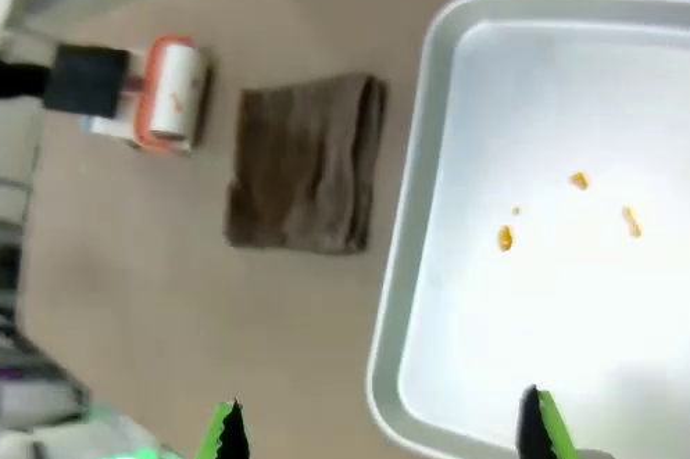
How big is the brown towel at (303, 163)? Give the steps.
True size ≈ 15.4 cm
Endpoints: (293, 247), (314, 82)
Size in the image = √((314 − 293)² + (247 − 82)²) = 166 px
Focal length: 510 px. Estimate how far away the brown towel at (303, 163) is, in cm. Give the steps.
Distance = focal length × true size ÷ size in the image = 510 × 15.4 ÷ 166 = 47.3 cm
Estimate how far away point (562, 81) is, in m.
0.32
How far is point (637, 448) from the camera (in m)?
0.26
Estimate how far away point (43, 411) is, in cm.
212.1
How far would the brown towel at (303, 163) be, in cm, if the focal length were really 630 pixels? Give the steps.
Distance = focal length × true size ÷ size in the image = 630 × 15.4 ÷ 166 = 58.4 cm
